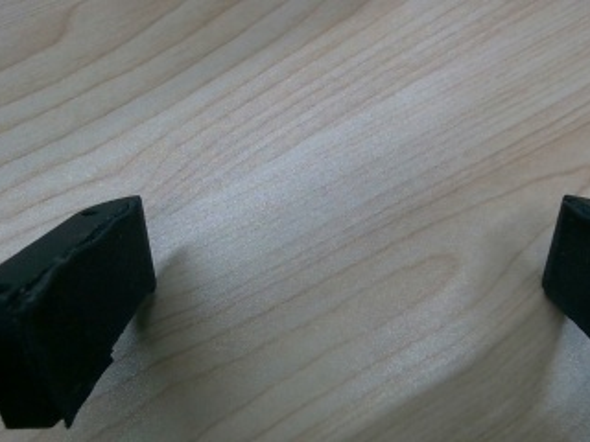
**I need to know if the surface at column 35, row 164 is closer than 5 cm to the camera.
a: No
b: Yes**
a

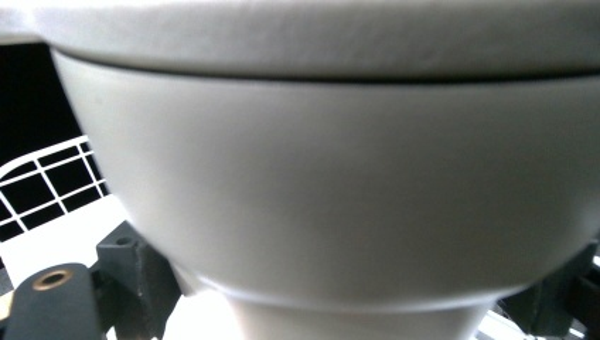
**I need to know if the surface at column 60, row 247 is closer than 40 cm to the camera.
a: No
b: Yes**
b

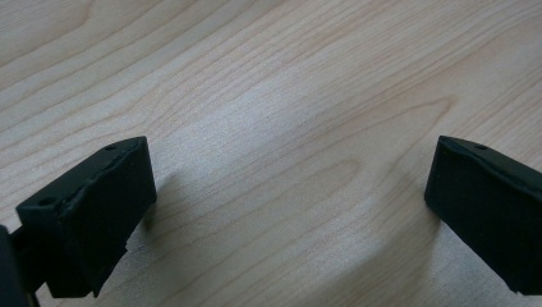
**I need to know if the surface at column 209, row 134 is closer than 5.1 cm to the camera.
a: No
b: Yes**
a

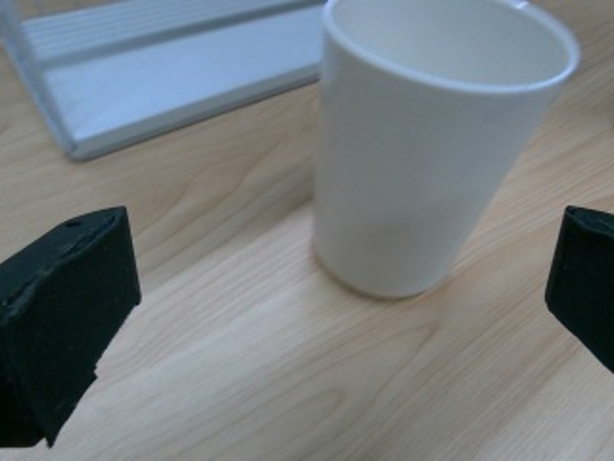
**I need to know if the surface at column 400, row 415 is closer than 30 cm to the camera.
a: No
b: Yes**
b

